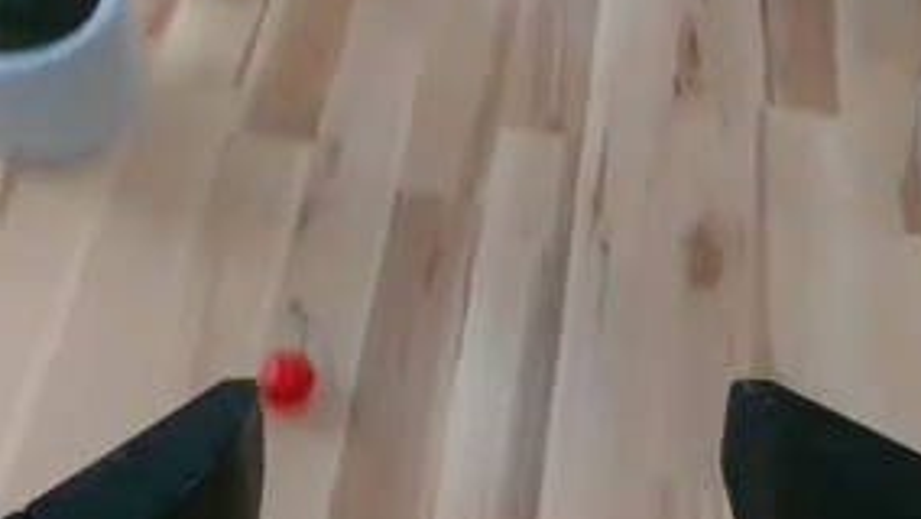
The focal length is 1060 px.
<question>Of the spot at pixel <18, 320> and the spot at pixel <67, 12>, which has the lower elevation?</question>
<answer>the spot at pixel <18, 320></answer>
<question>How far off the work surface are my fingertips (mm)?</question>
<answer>342 mm</answer>
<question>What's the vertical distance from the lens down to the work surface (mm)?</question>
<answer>447 mm</answer>
